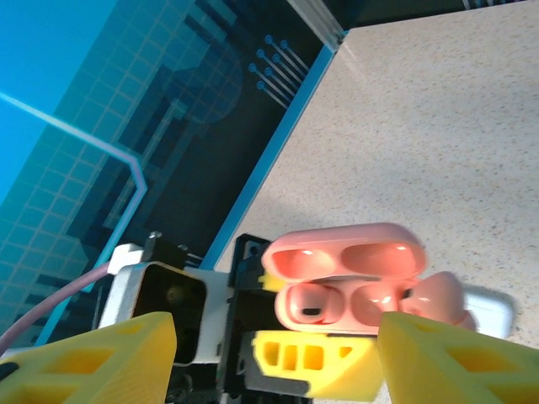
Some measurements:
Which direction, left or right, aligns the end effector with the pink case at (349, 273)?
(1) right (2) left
(1) right

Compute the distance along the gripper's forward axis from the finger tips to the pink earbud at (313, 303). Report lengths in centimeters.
2.6 cm

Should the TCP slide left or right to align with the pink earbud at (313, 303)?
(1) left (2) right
(2) right

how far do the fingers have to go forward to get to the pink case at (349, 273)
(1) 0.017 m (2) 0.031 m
(2) 0.031 m

